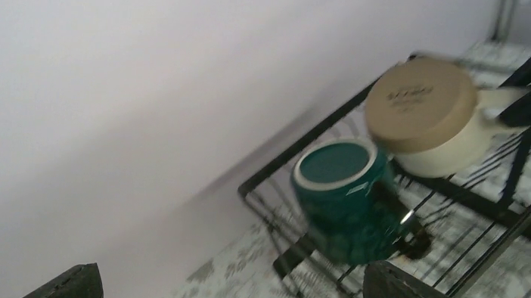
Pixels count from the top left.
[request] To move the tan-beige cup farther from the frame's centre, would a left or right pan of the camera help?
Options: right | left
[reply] left
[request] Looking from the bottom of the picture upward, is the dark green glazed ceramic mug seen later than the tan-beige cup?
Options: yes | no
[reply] no
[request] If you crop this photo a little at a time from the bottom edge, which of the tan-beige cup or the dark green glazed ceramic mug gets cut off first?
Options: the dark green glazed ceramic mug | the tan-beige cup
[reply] the dark green glazed ceramic mug
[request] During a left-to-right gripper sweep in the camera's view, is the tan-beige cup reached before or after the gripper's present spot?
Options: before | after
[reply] after
